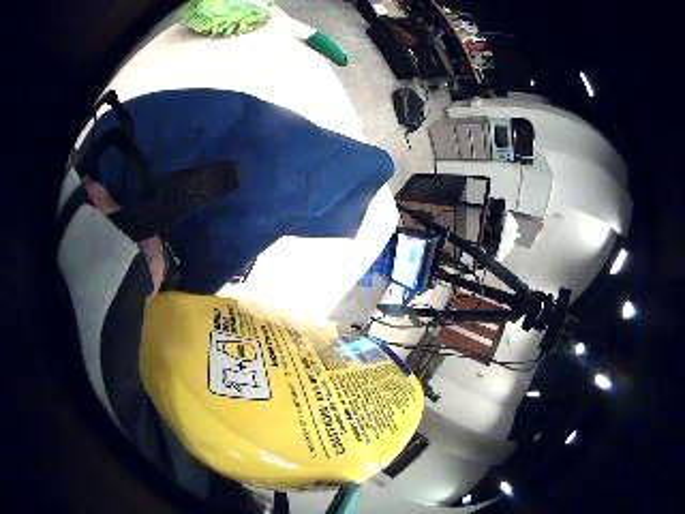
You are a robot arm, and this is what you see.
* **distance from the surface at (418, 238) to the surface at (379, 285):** 0.154 m
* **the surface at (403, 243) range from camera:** 0.343 m
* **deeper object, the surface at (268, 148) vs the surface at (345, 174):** the surface at (345, 174)
